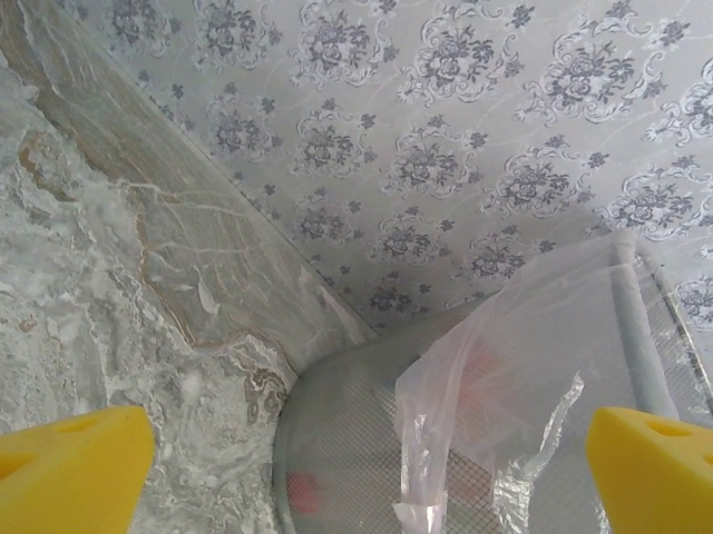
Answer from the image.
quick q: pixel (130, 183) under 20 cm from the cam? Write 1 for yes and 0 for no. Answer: 0
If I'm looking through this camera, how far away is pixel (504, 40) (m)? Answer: 0.283 m
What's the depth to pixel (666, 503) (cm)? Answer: 7.0 cm
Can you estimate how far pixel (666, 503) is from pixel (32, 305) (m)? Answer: 0.319 m
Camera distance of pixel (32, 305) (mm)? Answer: 265 mm
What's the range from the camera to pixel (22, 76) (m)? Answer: 0.303 m
